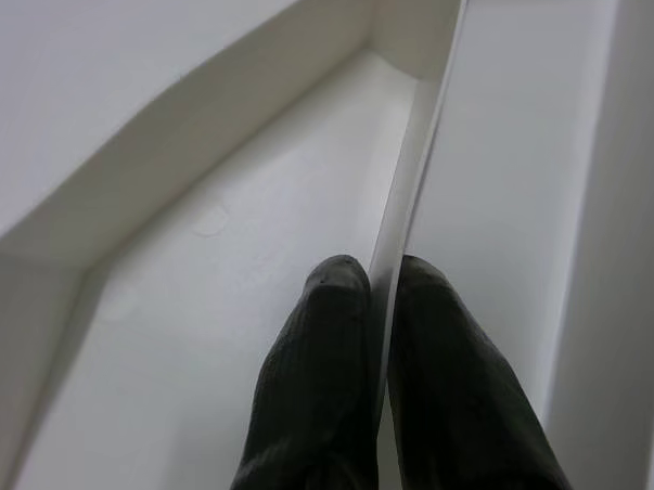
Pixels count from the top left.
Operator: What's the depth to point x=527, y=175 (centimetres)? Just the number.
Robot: 12.9
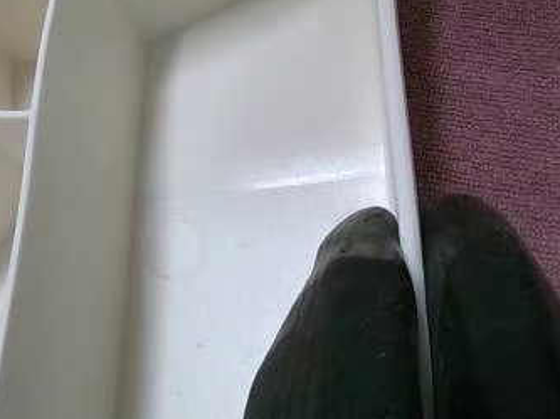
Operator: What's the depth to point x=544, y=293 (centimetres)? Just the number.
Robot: 6.7
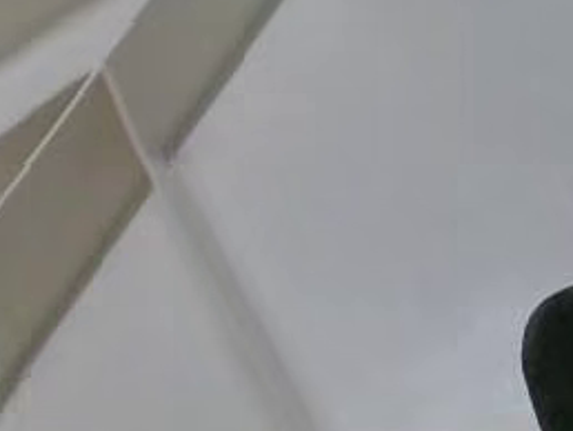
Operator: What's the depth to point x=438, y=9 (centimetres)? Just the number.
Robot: 19.3
